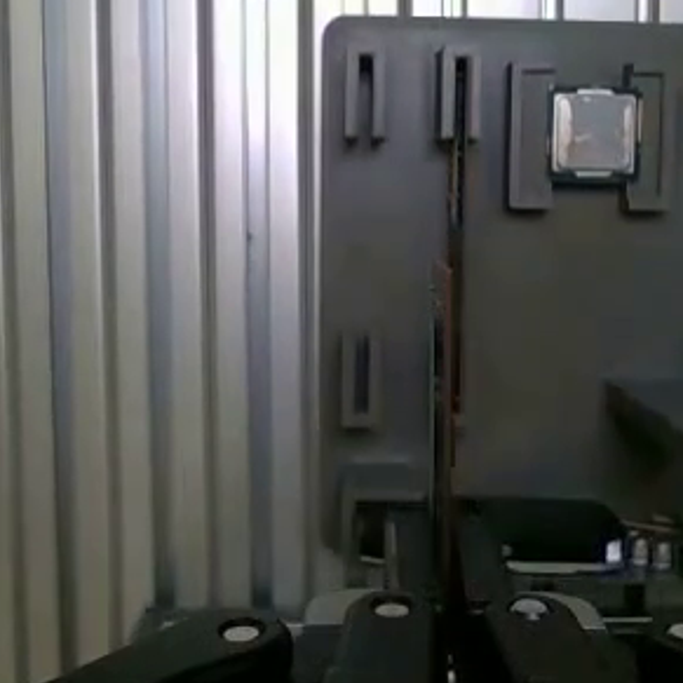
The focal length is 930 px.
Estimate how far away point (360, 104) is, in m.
0.355
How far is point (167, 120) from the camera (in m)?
0.369
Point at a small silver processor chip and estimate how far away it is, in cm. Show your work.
Location: (592, 127)
Opposite edges: (594, 88), (594, 181)
Size in pixels = 181 - 88 = 93 px
True size ~ 3.6 cm
Distance = focal length * true size / size in pixels = 930 * 3.6 / 93 = 36.0 cm
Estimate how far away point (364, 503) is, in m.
0.340
